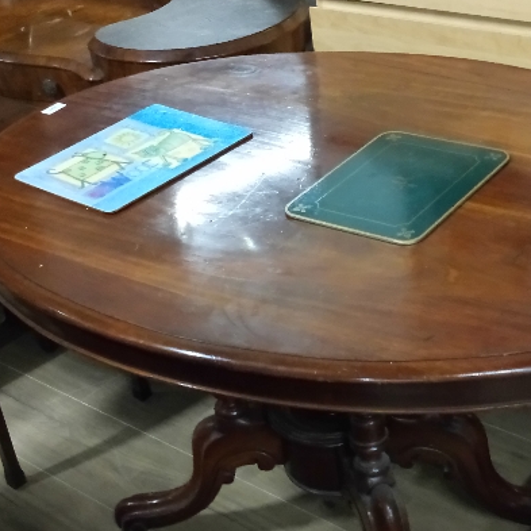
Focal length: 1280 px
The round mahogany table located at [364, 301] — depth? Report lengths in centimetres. 149.0 cm, roughly.
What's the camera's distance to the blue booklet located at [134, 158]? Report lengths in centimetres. It's 183.1 cm away.
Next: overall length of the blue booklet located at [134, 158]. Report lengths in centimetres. 34.0 cm, roughly.
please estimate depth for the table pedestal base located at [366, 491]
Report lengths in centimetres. Estimated at 202.3 cm.
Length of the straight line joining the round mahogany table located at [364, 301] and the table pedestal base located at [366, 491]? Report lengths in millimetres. Around 603 mm.
